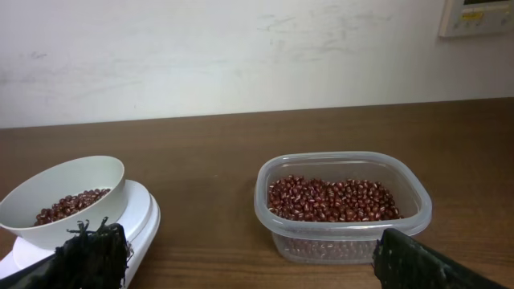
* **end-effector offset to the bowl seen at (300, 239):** Right: 1.5 in, down: 3.7 in and forward: 3.8 in
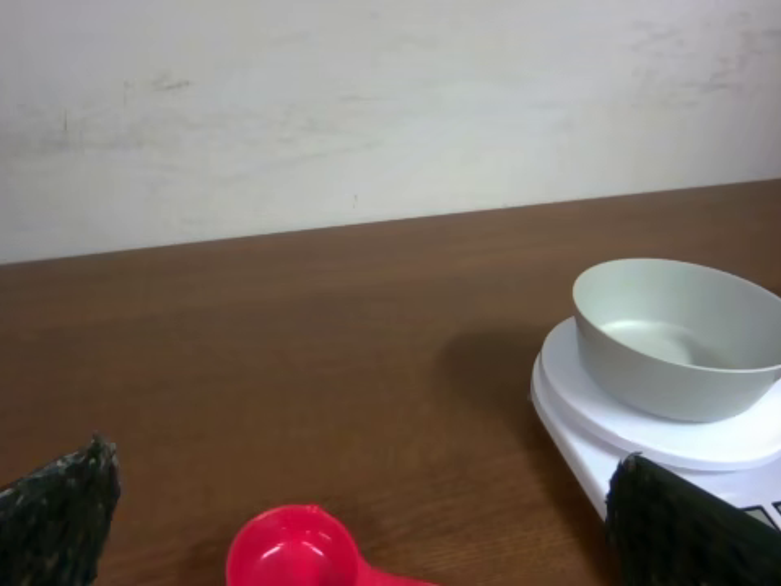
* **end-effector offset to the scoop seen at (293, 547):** Left: 1.5 in, down: 5.8 in and forward: 4.0 in
